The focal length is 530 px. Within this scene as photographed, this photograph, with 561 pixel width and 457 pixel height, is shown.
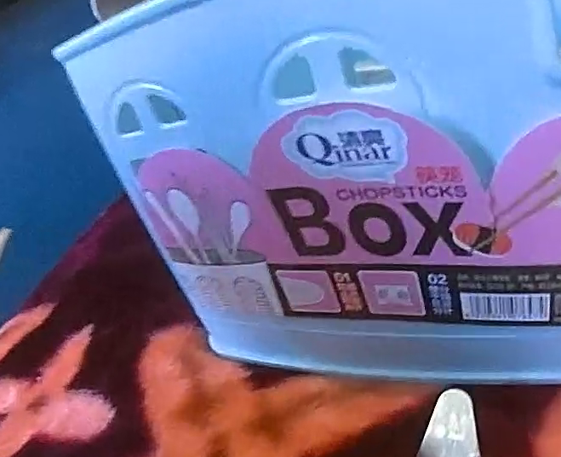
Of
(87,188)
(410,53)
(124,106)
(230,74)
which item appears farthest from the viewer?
(87,188)

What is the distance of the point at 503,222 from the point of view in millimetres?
125

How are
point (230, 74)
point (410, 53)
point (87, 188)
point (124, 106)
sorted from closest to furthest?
point (410, 53), point (230, 74), point (124, 106), point (87, 188)

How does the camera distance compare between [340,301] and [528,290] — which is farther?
[340,301]

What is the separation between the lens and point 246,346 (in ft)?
0.68

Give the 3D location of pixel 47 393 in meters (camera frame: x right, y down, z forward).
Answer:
(-0.122, 0.072, 0.238)

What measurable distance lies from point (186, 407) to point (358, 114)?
0.430 feet

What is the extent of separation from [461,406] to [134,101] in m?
0.13

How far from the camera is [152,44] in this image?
13.8 centimetres

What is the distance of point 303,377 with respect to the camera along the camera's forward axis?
7.37 inches

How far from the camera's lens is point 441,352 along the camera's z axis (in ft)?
0.53

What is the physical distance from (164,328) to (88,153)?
0.43m

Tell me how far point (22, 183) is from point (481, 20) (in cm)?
58.6

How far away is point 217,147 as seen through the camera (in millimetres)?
149

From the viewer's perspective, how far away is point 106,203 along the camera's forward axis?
0.64 meters

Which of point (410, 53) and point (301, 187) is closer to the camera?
point (410, 53)

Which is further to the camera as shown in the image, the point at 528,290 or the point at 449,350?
the point at 449,350

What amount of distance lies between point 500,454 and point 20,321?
299 millimetres

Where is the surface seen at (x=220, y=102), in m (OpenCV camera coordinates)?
(-0.017, -0.034, 0.139)

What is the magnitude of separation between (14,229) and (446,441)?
0.59 m

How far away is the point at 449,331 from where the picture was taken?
0.508 ft

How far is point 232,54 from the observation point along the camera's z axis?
12.9cm

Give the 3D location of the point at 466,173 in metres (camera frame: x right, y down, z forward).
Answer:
(0.044, -0.014, 0.121)
